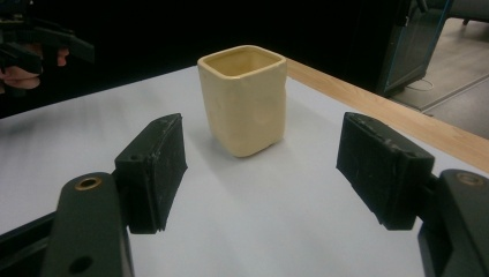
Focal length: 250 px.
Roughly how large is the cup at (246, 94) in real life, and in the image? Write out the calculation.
Real size ≈ 13.4 cm
Endpoints: (238, 47), (256, 151)
Size in the image = √((256 − 238)² + (151 − 47)²) = 106 px
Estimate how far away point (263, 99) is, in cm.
27.4
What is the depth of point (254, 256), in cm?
21.5
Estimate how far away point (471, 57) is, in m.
2.221
